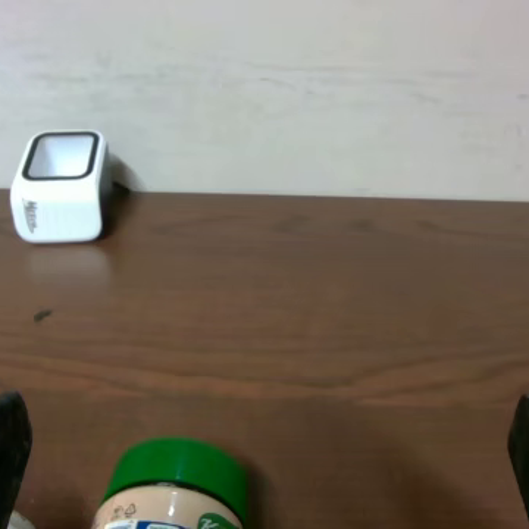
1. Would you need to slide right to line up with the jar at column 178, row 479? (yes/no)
No.
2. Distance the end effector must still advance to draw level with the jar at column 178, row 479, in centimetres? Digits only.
7
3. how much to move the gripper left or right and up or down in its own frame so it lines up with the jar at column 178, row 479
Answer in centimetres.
left by 4 / down by 9
